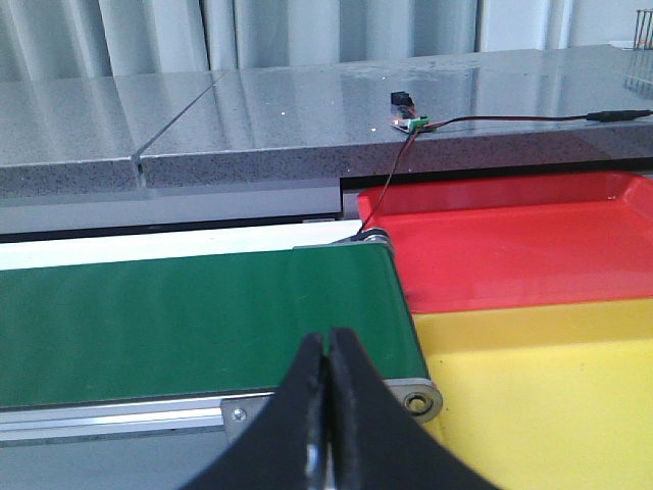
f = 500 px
- the yellow tray at pixel column 545, row 387 approach depth from fingertips: 0.187 meters.
- the red tray at pixel column 482, row 244 fingertip range: 0.439 meters.
- the yellow tray at pixel column 545, row 387 horizontal offset from tool tip: Right 0.145 meters.
